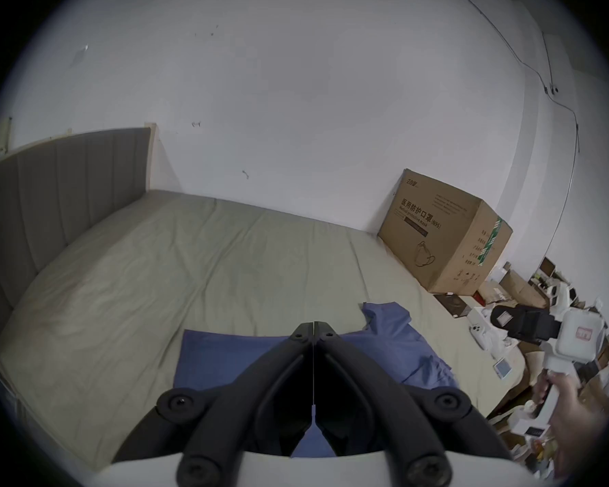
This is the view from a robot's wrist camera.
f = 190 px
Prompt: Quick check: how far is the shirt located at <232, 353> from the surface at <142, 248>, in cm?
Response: 43.9 cm

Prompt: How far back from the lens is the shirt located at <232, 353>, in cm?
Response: 32.0 cm

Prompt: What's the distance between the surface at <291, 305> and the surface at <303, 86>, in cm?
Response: 101.2 cm

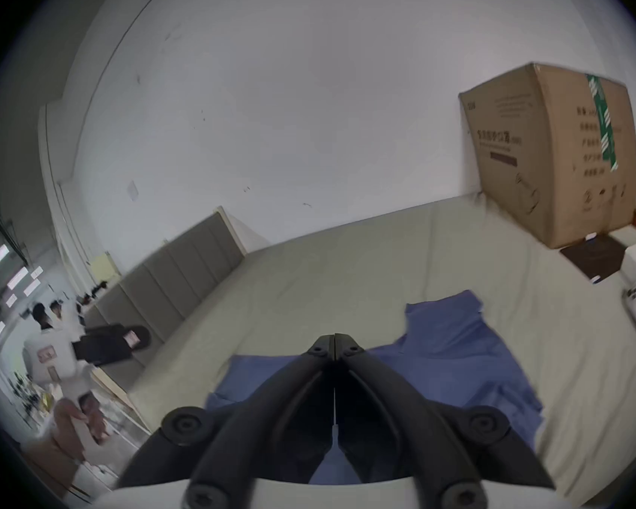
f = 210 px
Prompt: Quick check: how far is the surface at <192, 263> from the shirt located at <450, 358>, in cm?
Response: 119.4 cm

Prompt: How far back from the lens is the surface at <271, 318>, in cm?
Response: 64.7 cm

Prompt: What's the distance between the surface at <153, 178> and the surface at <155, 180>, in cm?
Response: 3.4 cm

